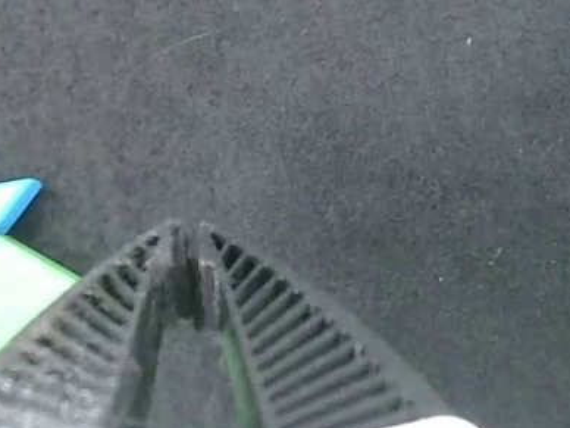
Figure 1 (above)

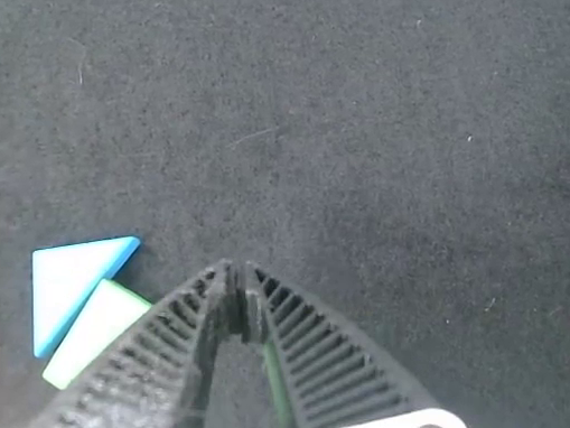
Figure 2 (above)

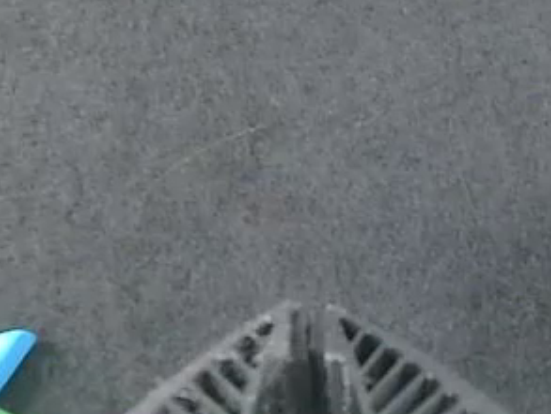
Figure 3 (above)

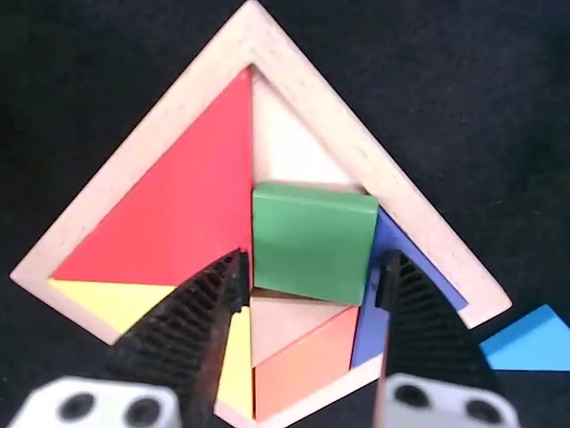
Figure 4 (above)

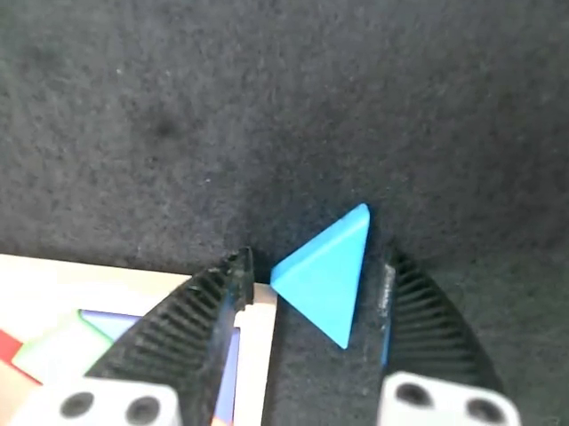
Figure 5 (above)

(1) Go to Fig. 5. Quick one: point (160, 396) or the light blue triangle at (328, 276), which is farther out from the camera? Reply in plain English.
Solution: Given the light blue triangle at (328, 276) and point (160, 396), the farther one from the lens is the light blue triangle at (328, 276).
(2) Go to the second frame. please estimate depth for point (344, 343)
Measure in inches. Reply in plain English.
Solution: Point (344, 343) appears at a camera distance of 4.0 inches.
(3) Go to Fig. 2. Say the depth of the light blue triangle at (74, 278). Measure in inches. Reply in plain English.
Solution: The light blue triangle at (74, 278) sits 6.5 inches from the camera.
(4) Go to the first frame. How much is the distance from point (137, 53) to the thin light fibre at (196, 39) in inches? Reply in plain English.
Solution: The direct distance between point (137, 53) and the thin light fibre at (196, 39) works out to 0.6 inches.
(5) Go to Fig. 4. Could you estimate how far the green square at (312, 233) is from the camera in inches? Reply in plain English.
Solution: The green square at (312, 233) is at a depth of 4.9 inches.
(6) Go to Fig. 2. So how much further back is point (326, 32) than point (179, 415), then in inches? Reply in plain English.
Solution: Taking point (179, 415) as the reference, point (326, 32) is farther away by 4.0 inches.
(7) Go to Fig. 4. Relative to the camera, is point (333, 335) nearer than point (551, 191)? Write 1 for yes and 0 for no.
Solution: 0
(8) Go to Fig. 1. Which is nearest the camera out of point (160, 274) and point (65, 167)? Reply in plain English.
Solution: In the comparison between point (160, 274) and point (65, 167), the closer to the camera is point (160, 274).
